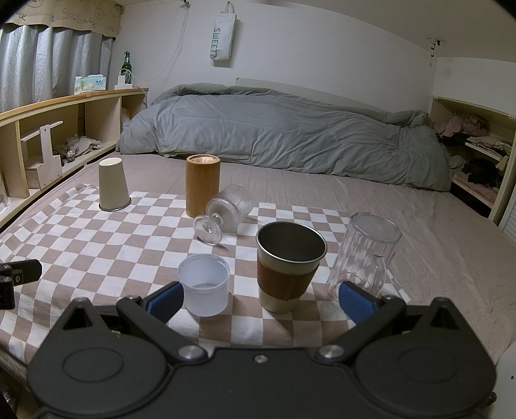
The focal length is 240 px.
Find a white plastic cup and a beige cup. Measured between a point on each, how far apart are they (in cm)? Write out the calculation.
White plastic cup: pixel (203, 274), depth ≈ 31.2 cm
Beige cup: pixel (291, 249), depth ≈ 31.4 cm
Difference across the image ≈ 12.2 cm
Depth difference = 31.4 − 31.2 = 0.2 cm
Distance = √(difference across the image² + depth difference²) = √(12.2² + 0.2²) = 12.2 cm
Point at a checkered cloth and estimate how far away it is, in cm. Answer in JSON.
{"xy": [94, 253], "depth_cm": 34.1}
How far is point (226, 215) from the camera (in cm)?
44.0
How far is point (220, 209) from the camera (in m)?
0.436
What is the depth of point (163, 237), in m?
0.418
